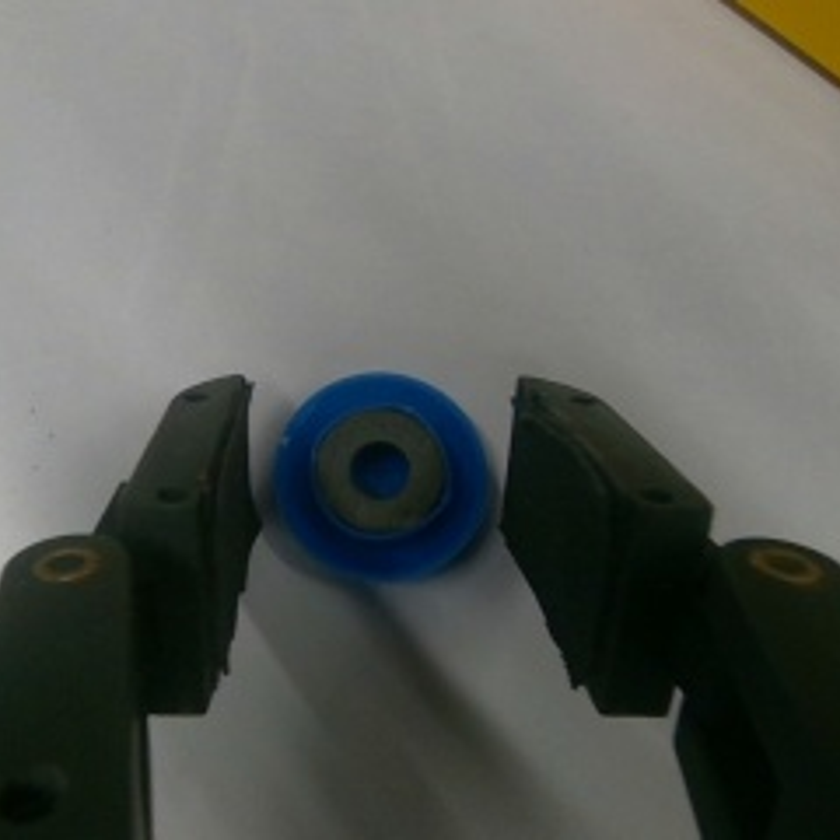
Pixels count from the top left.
Work out how far the blue disc is from the camera's viewpoint. Give it in cm. Just the number.
Answer:
10.5
How wide must the gripper open to fit around the blue disc in cm? Just the number.
Answer:
2.9
